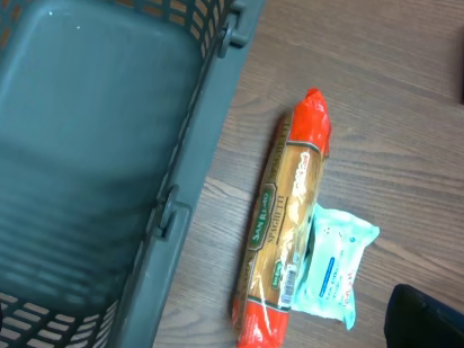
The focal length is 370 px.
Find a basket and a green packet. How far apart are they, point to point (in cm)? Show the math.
Basket: pixel (32, 88), depth: about 44.1 cm
Green packet: pixel (341, 234), depth: about 42.4 cm
Gap in the image plane: about 40.7 cm
Depth gap = 44.1 - 42.4 = 1.7 cm
Total distance = sqrt(gap in the image plane^2 + depth gap^2) = sqrt(40.7^2 + 1.7^2) = 40.7 cm
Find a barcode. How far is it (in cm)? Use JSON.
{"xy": [290, 283], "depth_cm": 38.8}
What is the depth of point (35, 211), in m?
0.420
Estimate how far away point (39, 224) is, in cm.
41.8
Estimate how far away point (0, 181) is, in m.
0.423
